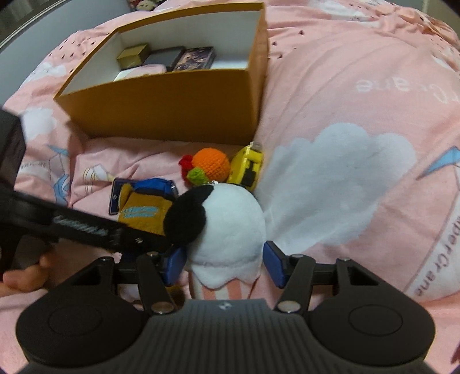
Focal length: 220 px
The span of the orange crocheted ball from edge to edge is four centimetres.
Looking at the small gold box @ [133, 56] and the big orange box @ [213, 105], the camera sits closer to the big orange box.
